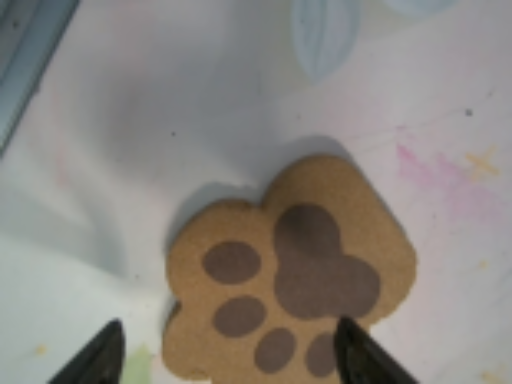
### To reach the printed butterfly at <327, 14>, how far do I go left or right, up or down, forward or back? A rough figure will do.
4 centimeters to the right; 10 centimeters up; 6 centimeters forward.

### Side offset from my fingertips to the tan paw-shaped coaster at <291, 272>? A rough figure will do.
3 centimeters to the right.

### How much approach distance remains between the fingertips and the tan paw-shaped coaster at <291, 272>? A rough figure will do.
3 centimeters.

